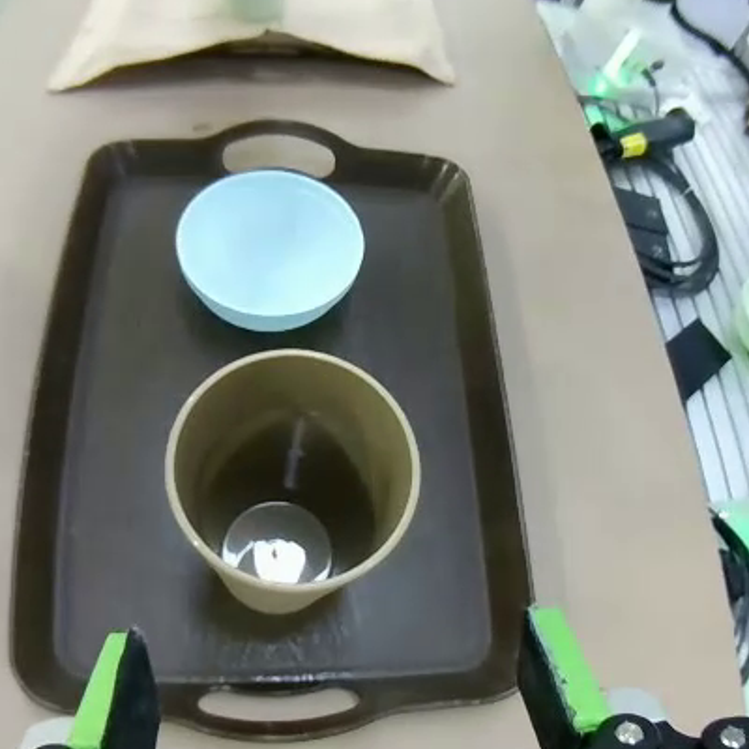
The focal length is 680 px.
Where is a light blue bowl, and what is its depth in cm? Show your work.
Location: (268, 244)
Endpoints: (176, 250), (364, 250)
Apparent span = 364 - 176 = 188 px
True span: about 11.2 cm
Depth = focal length * true span / apparent span = 680 * 11.2 / 188 = 40.5 cm
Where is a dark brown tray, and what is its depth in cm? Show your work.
Location: (424, 633)
Endpoints: (31, 412), (510, 447)
Apparent span = sqrt((510 - 31)^2 + (447 - 412)^2) = 480 px
True span: about 28.5 cm
Depth = focal length * true span / apparent span = 680 * 28.5 / 480 = 40.4 cm
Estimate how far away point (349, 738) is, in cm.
34.3
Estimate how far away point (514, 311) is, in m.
0.48
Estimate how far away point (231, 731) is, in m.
0.30
